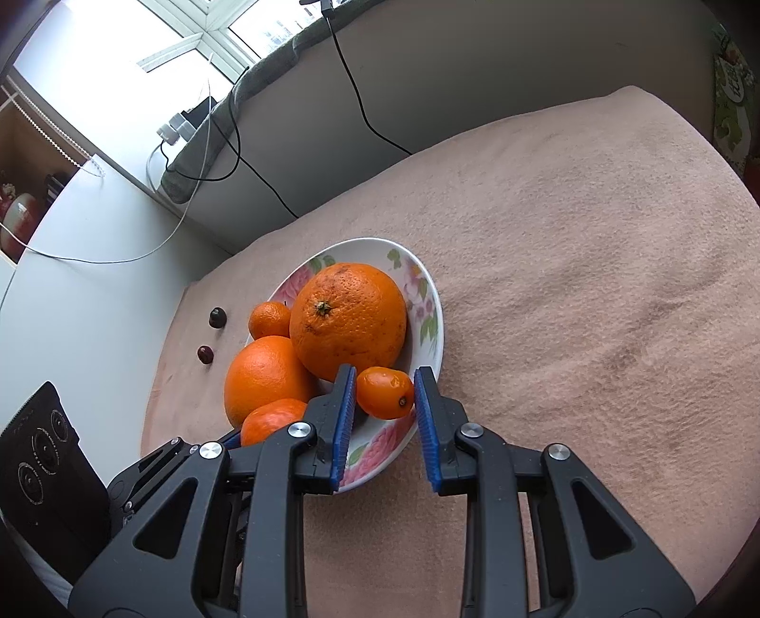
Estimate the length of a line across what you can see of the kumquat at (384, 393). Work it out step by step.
True size ≈ 2.3 cm
Edges: (384, 367), (384, 420)
Apparent size = 420 − 367 = 53 px
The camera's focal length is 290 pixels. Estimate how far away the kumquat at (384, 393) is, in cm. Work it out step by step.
Distance = focal length × true size / apparent size = 290 × 2.3 / 53 = 12.6 cm
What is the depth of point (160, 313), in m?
0.481
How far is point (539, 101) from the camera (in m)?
0.305
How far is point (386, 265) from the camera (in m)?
0.194
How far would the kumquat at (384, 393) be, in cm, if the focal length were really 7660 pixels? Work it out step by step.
Distance = focal length × true size / apparent size = 7660 × 2.3 / 53 = 332.4 cm
